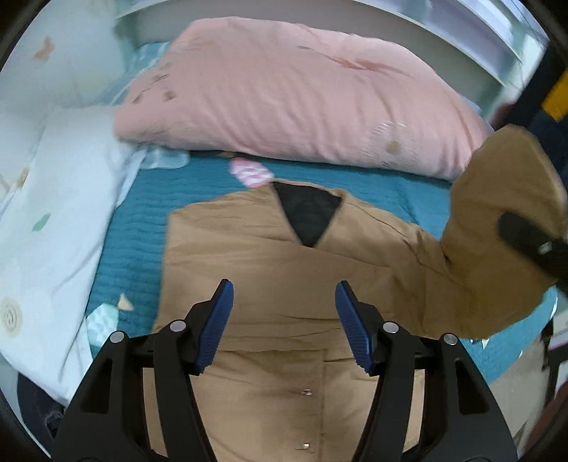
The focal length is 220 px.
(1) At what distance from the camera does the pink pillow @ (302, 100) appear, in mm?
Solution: about 335 millimetres
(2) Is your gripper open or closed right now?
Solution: My gripper is open.
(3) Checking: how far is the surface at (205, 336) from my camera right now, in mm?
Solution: about 72 millimetres
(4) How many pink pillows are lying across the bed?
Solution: One
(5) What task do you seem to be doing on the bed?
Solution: Folding a tan garment
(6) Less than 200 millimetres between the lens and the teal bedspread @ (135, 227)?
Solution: no
